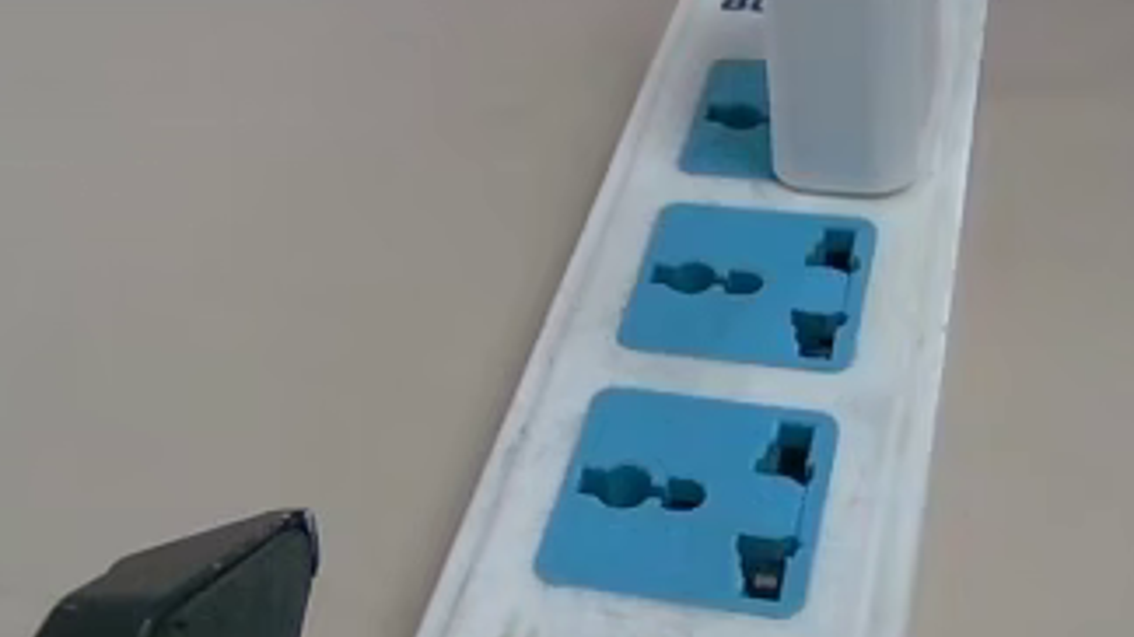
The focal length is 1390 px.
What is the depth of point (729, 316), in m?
0.19
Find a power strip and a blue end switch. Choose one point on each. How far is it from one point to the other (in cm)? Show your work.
Power strip: pixel (663, 635), depth: about 15.7 cm
Blue end switch: pixel (687, 495), depth: about 17.3 cm
Gap in the image plane: about 1.6 cm
Depth gap = 17.3 - 15.7 = 1.6 cm
Total distance = sqrt(gap in the image plane^2 + depth gap^2) = sqrt(1.6^2 + 1.6^2) = 2.3 cm
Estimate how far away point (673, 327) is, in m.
0.19
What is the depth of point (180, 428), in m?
0.22
